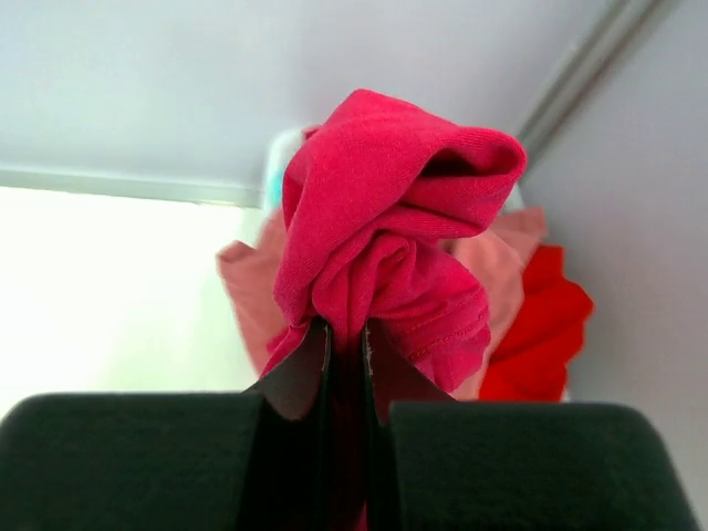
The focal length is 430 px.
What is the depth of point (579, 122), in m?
0.41
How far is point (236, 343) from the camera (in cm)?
42.4
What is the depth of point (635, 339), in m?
0.34
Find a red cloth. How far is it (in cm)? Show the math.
Pixel: (527, 371)
Endpoints: (514, 321), (581, 347)
Size in pixels = sqrt((581 - 514)^2 + (347 - 321)^2) = 72 px
Actual size ≈ 5.5 cm
Distance from the camera = focal length * actual size / size in pixels = 430 * 5.5 / 72 = 32.8 cm
